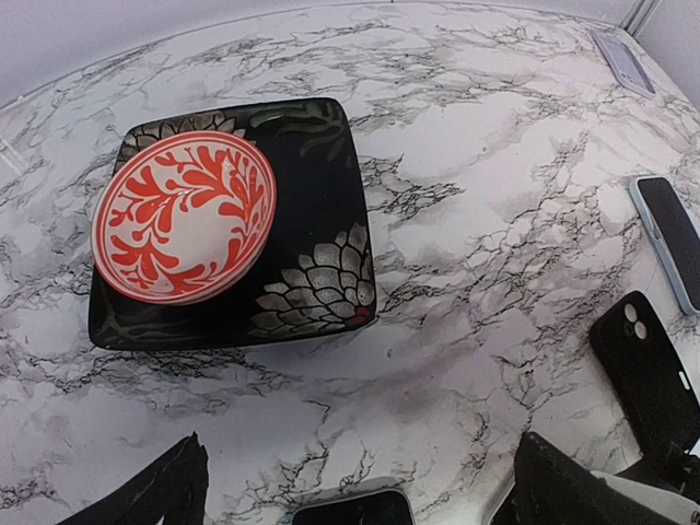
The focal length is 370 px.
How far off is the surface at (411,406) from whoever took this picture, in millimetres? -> Maybe 218 millimetres.
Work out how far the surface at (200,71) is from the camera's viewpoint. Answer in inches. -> Looks like 13.0 inches.
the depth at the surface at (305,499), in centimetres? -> Maybe 19.1 centimetres.
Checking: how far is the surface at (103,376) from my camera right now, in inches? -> Its depth is about 8.2 inches.
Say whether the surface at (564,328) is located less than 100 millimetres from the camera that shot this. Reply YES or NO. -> NO
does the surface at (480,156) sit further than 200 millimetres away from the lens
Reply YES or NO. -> YES
